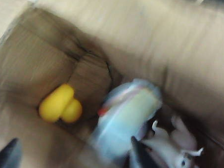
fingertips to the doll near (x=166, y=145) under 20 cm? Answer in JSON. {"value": true}
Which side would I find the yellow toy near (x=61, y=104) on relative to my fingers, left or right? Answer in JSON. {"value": "left"}
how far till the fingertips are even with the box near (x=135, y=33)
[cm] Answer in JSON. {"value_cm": 8.0}
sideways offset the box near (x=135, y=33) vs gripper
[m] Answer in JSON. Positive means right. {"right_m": 0.033}
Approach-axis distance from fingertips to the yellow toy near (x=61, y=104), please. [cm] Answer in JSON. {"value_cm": 11.4}
